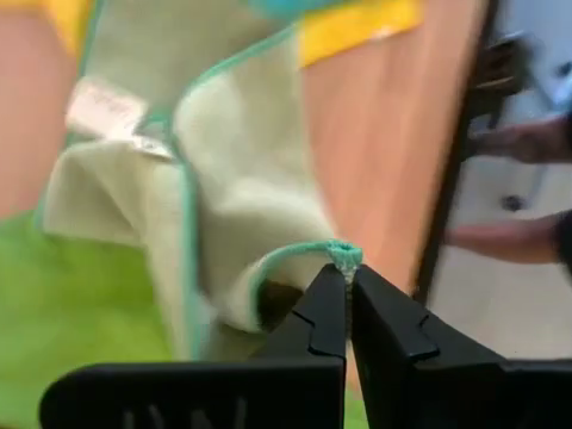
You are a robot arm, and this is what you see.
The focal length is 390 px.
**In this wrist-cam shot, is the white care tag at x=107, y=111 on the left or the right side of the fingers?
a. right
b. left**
b.

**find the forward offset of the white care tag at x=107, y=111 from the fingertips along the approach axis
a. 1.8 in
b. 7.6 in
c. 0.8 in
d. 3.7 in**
b.

